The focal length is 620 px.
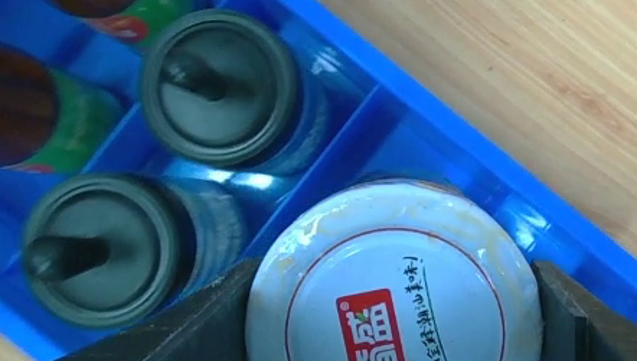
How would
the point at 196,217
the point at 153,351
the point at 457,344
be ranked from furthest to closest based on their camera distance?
the point at 196,217 → the point at 457,344 → the point at 153,351

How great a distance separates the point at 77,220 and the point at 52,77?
0.073 meters

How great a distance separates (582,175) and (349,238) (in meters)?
0.265

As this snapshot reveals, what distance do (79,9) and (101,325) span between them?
128 mm

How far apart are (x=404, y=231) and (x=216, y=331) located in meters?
0.039

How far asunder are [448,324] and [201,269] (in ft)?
0.566

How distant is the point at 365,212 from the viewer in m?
0.123

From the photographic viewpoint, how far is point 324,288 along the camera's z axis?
12.3 centimetres

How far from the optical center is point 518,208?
0.302 m

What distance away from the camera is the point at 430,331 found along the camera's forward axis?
12.1 centimetres

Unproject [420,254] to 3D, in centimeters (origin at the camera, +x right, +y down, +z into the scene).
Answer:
(2.0, 1.5, 12.0)

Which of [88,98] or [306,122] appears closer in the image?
[306,122]

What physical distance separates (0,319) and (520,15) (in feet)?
0.993

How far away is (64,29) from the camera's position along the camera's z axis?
1.208 feet

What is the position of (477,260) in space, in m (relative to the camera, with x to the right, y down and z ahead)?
(0.032, 0.016, 0.119)

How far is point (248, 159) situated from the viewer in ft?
0.821

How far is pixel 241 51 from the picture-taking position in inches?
9.74

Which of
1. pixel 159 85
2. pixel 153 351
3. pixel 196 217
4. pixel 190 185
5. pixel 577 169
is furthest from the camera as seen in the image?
pixel 577 169

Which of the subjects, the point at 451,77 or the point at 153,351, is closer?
the point at 153,351

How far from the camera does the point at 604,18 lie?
0.342m

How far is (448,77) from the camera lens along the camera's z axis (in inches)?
13.90

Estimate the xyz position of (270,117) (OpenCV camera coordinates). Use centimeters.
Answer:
(-1.7, -2.4, 24.7)

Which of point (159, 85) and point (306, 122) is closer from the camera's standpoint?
point (159, 85)
